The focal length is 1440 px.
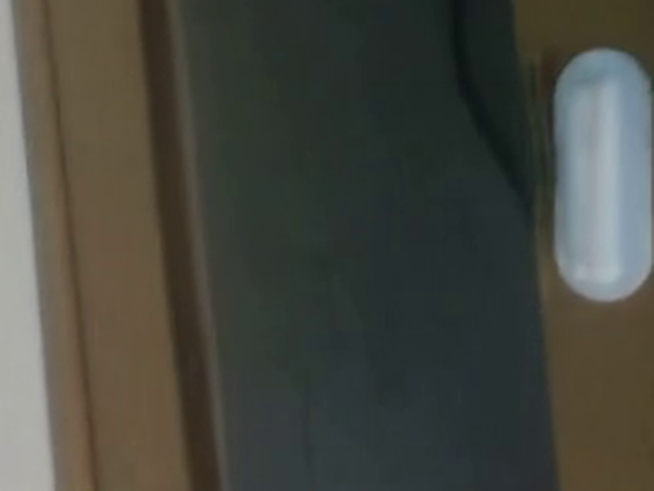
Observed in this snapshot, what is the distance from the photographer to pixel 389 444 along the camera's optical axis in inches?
9.63

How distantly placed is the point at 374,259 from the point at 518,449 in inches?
1.54

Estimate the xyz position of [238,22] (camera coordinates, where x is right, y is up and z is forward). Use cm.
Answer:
(-1.6, 3.9, 25.4)

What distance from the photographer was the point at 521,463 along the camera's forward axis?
0.749 ft

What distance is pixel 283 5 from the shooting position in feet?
0.81

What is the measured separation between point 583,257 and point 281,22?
7.0 centimetres

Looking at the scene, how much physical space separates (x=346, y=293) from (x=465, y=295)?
25mm

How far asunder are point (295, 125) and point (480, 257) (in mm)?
43

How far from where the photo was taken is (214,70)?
26.0 cm

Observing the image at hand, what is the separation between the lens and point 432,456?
239 mm

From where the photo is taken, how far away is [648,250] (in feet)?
0.69

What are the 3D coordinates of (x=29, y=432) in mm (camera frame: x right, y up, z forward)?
(-61, -38, 306)

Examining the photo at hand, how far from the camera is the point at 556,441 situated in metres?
0.22

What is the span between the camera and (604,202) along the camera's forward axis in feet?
0.69

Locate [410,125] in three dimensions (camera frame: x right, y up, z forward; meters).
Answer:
(0.014, 0.020, 0.234)

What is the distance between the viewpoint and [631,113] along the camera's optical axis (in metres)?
0.21
